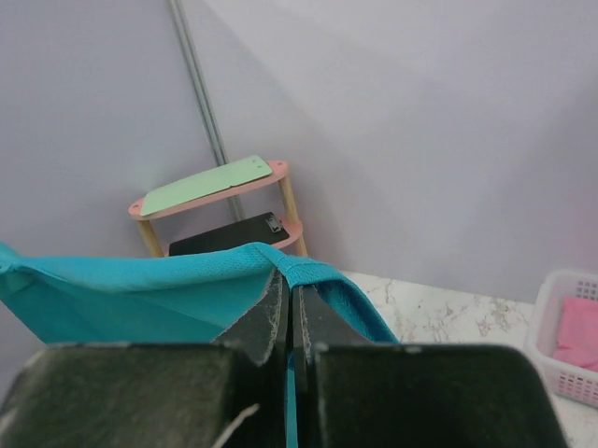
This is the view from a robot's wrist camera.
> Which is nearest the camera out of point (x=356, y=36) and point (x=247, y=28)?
point (x=356, y=36)
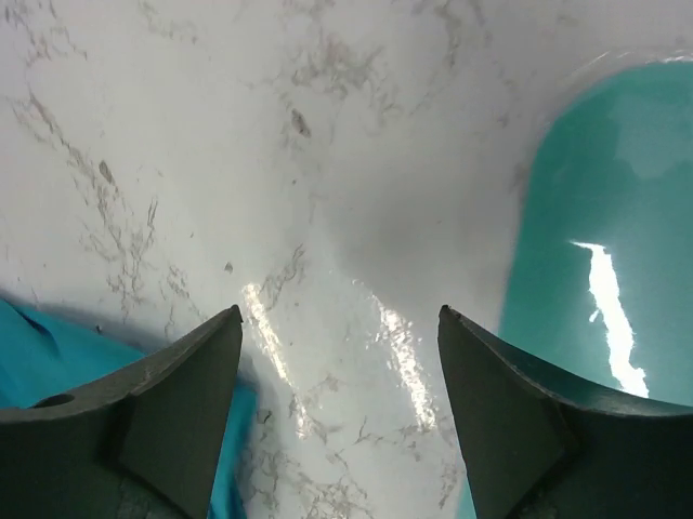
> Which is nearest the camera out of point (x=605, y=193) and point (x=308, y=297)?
point (x=605, y=193)
